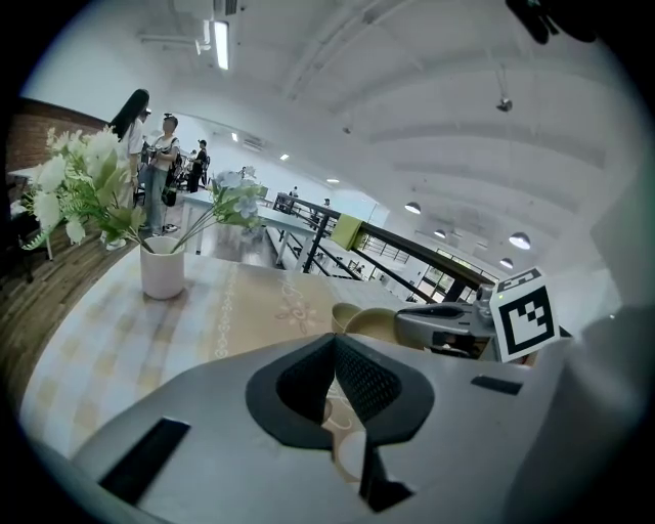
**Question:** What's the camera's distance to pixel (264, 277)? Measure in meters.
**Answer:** 0.41 metres

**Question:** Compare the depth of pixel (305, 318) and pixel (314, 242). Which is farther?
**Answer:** pixel (314, 242)

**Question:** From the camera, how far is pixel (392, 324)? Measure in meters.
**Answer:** 0.21 metres

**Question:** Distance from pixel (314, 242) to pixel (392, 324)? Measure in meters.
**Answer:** 1.53 metres

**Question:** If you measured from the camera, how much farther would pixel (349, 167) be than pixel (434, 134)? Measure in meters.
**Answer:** 1.47 metres

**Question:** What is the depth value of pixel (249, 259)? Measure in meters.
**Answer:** 1.94 metres

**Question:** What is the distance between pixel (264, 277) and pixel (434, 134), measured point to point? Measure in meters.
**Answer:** 4.10 metres

